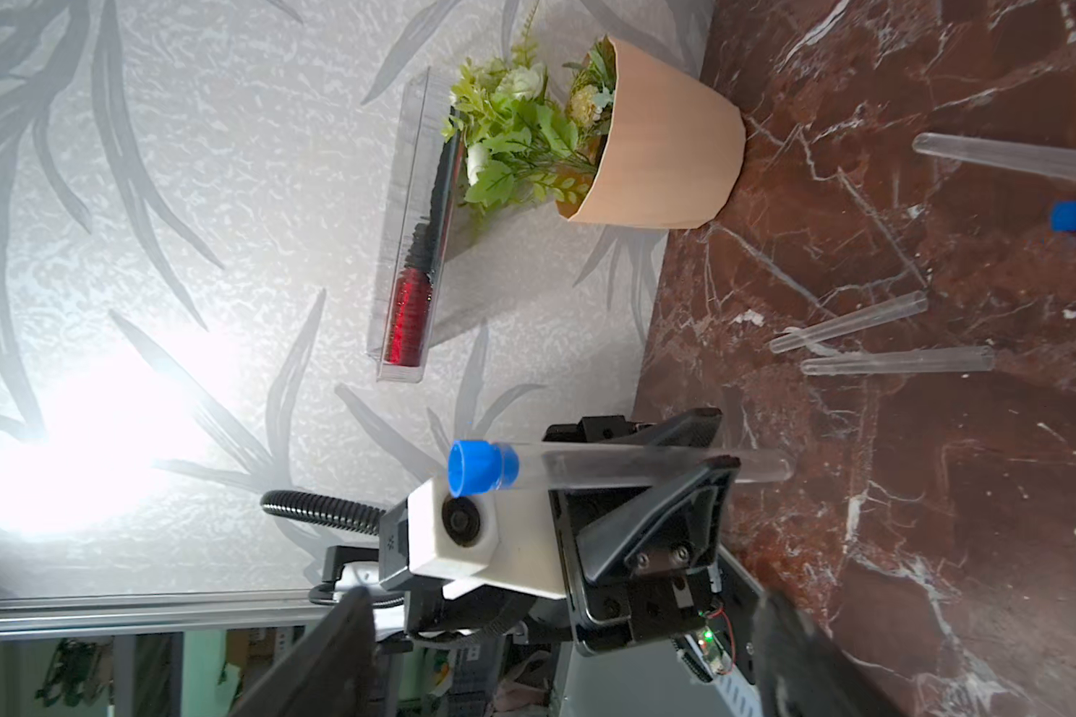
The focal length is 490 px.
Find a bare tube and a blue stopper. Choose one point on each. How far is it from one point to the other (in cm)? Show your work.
Bare tube: at (905, 305), depth ~ 36.6 cm
Blue stopper: at (1074, 215), depth ~ 27.6 cm
Difference across the image ~ 5.4 cm
Depth difference = 36.6 - 27.6 = 9.0 cm
Distance = sqrt(difference across the image**2 + depth difference**2) = sqrt(5.4**2 + 9.0**2) = 10.5 cm
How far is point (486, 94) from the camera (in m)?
0.538
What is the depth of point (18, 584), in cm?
63.3
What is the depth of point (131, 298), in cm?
60.9
